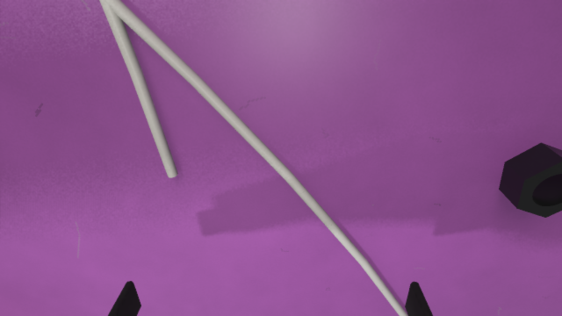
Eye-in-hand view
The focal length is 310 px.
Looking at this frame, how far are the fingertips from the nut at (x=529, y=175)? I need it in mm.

112 mm

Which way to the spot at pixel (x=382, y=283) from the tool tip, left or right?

Right

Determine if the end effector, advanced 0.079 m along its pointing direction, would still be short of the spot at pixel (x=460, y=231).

Nope

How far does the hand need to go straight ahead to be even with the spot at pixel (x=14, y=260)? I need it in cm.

3.9 cm

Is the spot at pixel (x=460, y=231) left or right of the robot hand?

Right

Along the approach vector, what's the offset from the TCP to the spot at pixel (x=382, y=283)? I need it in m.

0.036 m

